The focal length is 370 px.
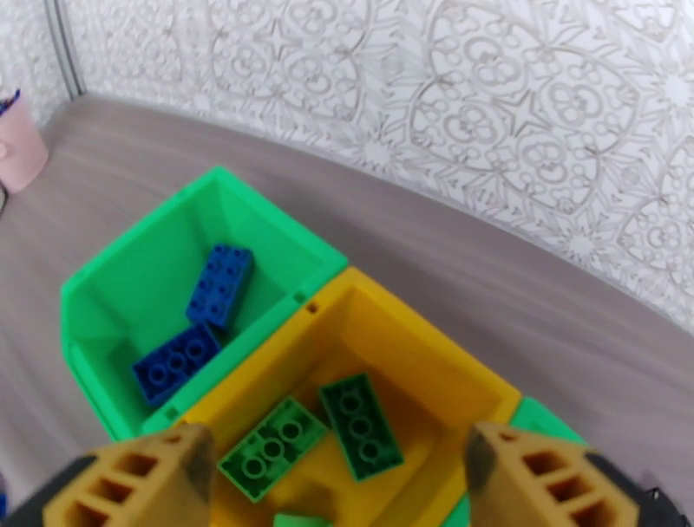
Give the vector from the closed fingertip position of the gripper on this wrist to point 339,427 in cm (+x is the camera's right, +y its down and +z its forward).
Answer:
(-0.4, 4.8, 11.3)

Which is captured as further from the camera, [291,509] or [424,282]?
[424,282]

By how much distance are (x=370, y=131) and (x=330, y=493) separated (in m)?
0.324

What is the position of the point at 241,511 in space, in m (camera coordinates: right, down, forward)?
(-0.063, 0.153, 0.179)

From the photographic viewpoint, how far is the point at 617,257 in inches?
12.11

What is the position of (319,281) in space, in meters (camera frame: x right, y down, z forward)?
(-0.012, 0.007, 0.193)

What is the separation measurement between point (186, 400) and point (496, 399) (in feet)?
0.502

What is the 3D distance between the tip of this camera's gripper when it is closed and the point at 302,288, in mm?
110

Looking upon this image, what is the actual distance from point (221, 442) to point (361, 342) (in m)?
0.107

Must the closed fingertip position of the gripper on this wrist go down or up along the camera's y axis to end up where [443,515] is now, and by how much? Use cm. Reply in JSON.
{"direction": "down", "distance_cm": 6.3}

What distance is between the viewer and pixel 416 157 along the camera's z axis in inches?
13.84

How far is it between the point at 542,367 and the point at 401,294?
0.136 metres

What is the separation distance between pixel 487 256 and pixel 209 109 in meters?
0.380

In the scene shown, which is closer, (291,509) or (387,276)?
(291,509)

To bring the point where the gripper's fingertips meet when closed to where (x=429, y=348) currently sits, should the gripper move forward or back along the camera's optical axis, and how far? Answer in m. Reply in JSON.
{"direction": "forward", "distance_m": 0.089}

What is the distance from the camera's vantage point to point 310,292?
188 millimetres

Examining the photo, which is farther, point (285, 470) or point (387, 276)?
point (387, 276)

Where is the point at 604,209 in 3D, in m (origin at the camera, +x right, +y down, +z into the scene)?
(0.258, -0.057, 0.280)

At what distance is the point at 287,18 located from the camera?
0.281 meters

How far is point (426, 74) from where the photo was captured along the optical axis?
0.907ft

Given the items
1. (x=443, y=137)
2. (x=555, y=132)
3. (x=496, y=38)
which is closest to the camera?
(x=496, y=38)

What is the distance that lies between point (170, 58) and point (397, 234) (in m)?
0.371

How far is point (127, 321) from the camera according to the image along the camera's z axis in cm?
23.2

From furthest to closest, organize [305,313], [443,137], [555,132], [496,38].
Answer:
1. [443,137]
2. [555,132]
3. [496,38]
4. [305,313]

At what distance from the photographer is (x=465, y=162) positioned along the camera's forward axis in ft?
1.076

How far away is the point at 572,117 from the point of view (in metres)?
0.237

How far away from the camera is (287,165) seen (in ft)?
1.162
